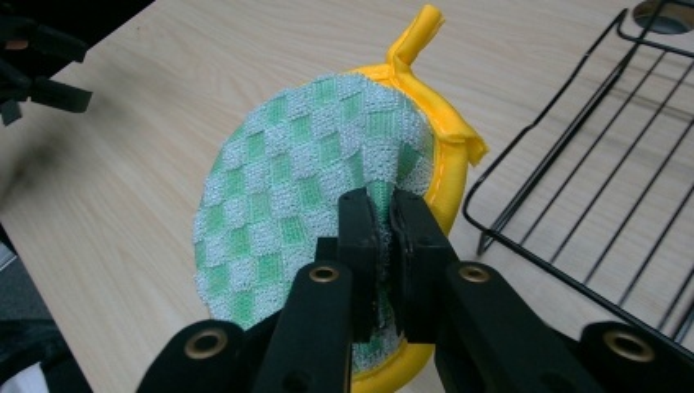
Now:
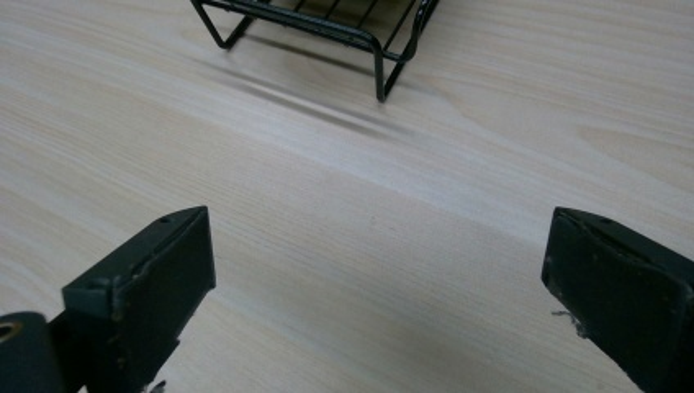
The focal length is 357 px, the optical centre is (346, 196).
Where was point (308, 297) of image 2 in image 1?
out of view
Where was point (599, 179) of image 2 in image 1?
out of view
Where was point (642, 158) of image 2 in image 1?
out of view
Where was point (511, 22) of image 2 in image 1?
out of view
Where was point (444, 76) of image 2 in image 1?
out of view
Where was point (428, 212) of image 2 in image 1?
out of view
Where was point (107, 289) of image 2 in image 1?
on the gripper
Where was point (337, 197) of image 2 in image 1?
out of view
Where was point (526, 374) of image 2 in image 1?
out of view
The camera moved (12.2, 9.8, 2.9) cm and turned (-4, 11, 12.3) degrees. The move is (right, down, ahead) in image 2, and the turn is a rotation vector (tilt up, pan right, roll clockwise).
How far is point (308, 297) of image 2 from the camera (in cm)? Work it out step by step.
Match in image 1: out of view, so can't triangulate
Estimated depth ≈ 16.1 cm
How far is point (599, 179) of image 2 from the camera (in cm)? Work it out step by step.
Match in image 1: out of view, so can't triangulate
Estimated depth ≈ 16.5 cm
